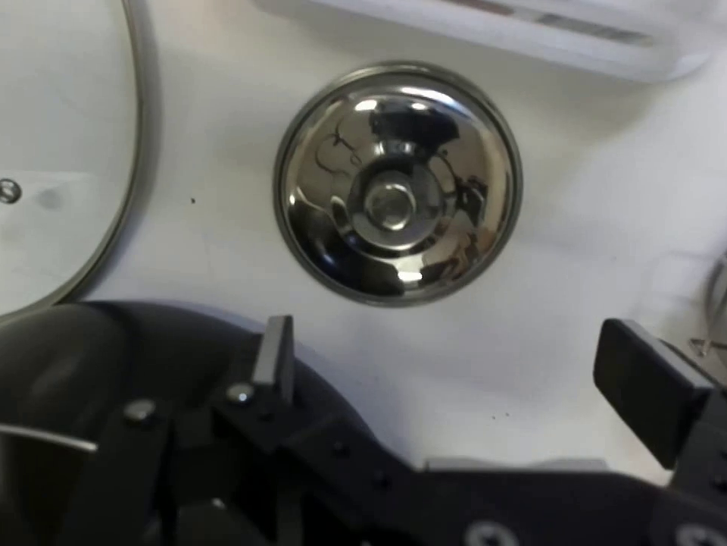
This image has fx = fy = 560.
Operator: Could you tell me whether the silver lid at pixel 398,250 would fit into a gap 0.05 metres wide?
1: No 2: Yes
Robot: 1
